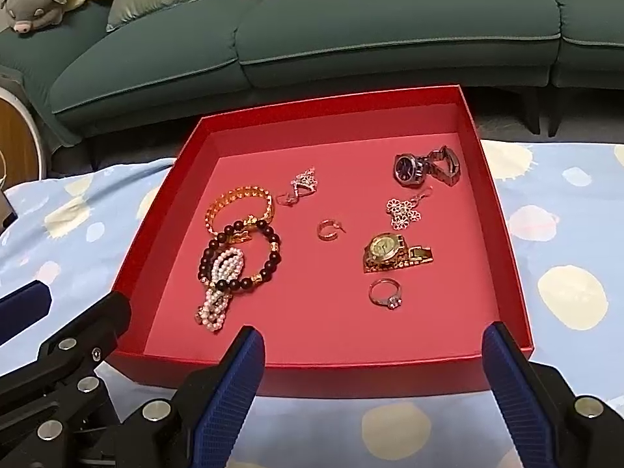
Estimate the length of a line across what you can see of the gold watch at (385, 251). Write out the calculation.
Real size ~ 3.9 cm
Edge pixels: (364, 255), (420, 246)
Size in pixels = sqrt((420 - 364)**2 + (255 - 246)**2) = 57 px
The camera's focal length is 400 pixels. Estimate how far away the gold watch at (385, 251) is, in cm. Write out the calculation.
Distance = focal length * real size / size in pixels = 400 * 3.9 / 57 = 27.4 cm
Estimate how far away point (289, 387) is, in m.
0.191
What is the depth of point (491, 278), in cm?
24.3
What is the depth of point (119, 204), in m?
0.358
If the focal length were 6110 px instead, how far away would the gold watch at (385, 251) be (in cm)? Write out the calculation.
Distance = focal length * real size / size in pixels = 6110 * 3.9 / 57 = 418.1 cm
